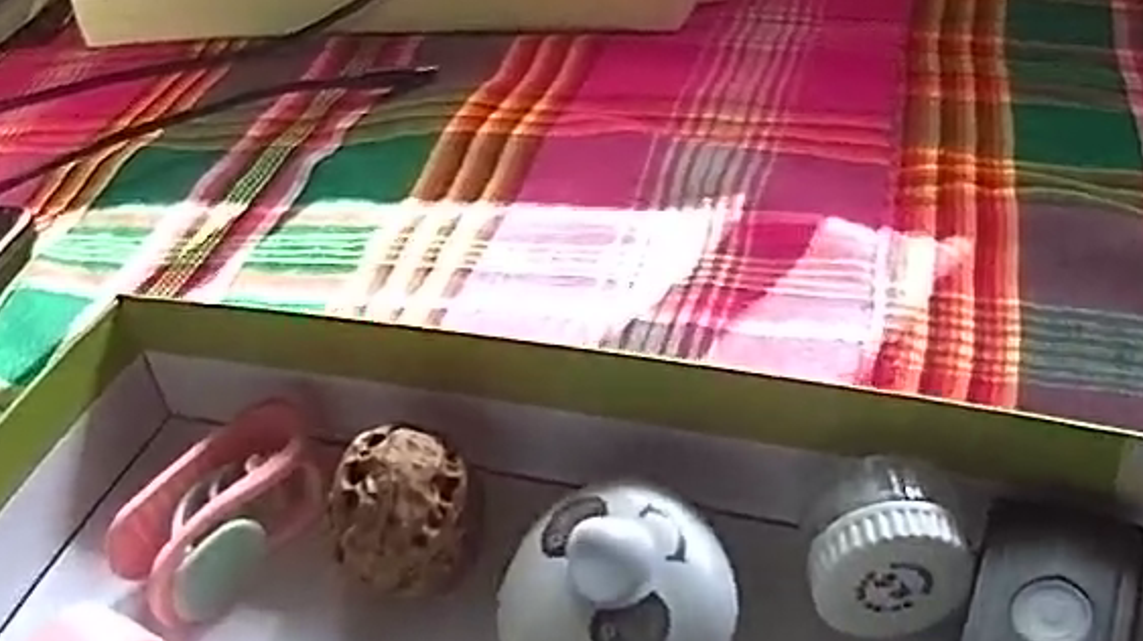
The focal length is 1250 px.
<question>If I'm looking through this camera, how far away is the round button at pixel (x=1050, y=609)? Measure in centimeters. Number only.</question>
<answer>17.9</answer>
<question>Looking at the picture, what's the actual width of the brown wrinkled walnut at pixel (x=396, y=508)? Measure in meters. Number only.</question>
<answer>0.025</answer>
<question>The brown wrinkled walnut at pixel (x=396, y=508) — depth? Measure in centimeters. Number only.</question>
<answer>20.6</answer>
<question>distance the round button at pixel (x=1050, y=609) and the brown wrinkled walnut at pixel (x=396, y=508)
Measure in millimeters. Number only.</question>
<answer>106</answer>
